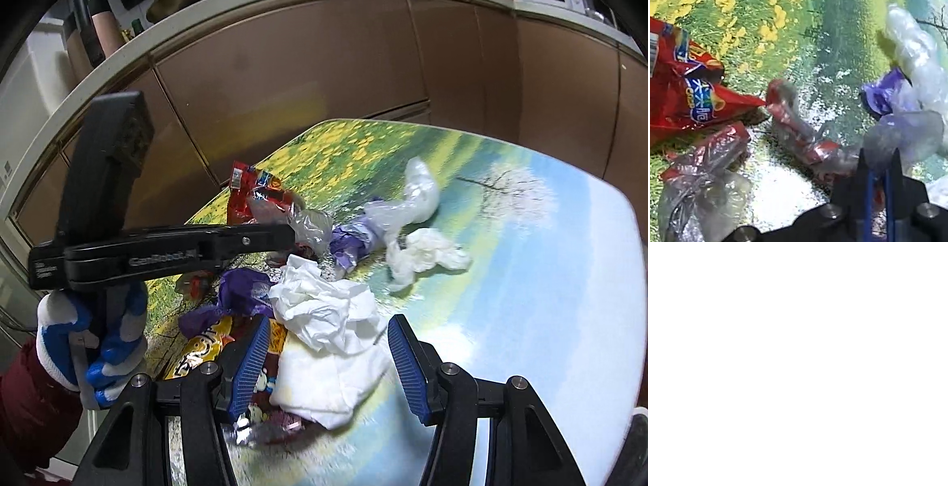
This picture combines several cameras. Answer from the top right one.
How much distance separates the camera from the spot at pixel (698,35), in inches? 8.1 inches
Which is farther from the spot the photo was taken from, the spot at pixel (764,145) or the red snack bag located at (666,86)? The spot at pixel (764,145)
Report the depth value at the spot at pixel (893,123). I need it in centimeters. 12.2 centimeters
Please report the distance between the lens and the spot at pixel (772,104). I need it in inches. 6.0 inches
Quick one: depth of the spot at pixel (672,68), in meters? 0.135 meters
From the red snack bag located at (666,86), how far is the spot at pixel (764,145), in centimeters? 6.9 centimeters
